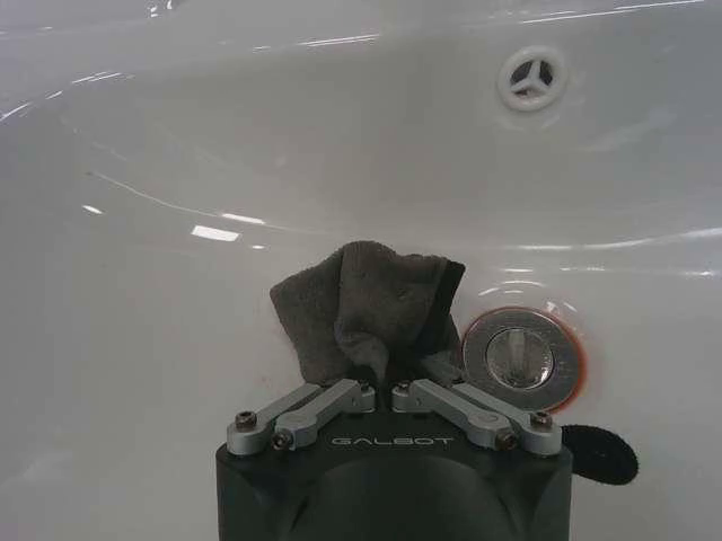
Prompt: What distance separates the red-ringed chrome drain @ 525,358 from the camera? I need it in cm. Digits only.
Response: 23.1

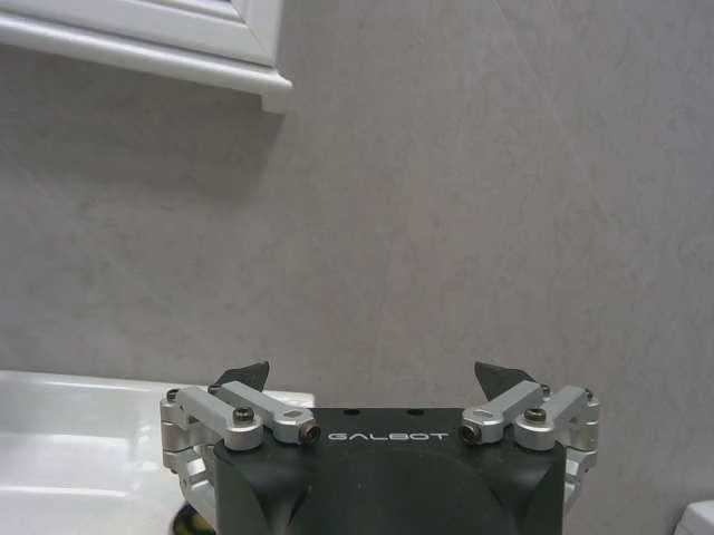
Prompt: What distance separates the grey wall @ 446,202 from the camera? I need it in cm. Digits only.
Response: 60.8

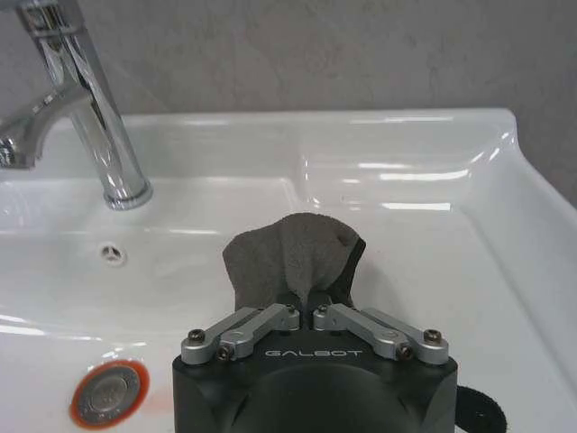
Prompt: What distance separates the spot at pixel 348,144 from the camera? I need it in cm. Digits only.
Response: 37.3

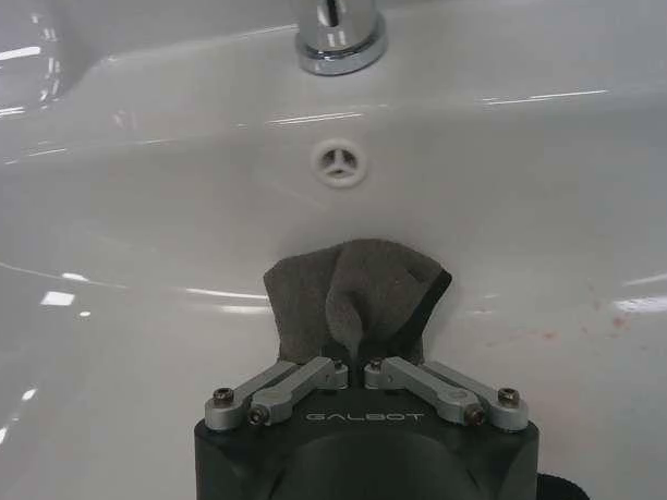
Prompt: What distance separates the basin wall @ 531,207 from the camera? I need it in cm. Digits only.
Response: 21.2

